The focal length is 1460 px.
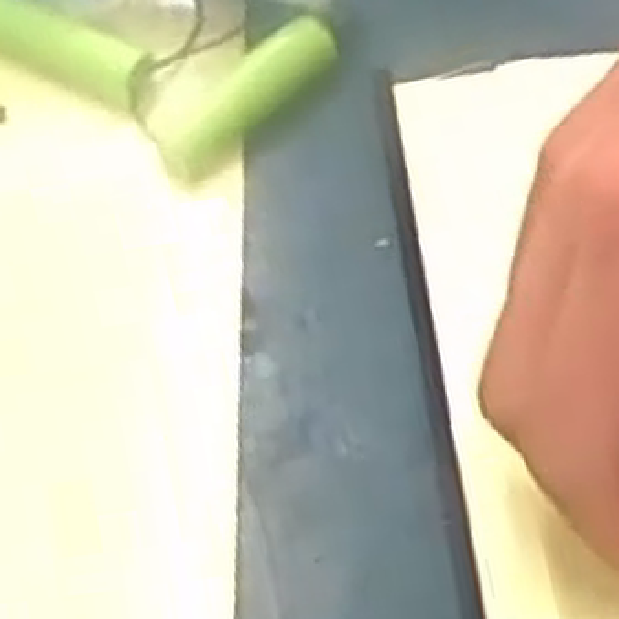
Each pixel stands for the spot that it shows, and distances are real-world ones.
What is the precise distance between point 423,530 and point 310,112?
105 millimetres

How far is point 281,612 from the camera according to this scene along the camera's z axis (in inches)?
11.80

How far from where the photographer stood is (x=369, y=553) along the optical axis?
0.30 metres

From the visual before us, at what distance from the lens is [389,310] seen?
32.8 cm

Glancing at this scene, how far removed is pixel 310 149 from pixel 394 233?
0.03m

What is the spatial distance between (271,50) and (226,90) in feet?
0.05

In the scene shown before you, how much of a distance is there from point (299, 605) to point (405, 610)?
0.02m

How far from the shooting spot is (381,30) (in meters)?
0.36

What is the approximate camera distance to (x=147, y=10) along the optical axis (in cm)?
37.1

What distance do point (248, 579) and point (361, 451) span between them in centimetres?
3.6

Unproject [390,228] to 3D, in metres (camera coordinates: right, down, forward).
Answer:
(0.019, -0.019, 0.337)

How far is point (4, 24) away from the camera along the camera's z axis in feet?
1.17

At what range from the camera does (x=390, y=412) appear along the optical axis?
31.7 cm

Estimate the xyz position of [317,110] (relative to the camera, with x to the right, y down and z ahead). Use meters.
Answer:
(0.002, -0.048, 0.348)

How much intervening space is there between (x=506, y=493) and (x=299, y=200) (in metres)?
0.08

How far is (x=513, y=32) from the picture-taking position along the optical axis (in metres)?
0.36

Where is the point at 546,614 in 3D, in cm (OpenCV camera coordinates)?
(4.7, 6.1, 30.0)

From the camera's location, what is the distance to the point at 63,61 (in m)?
0.35
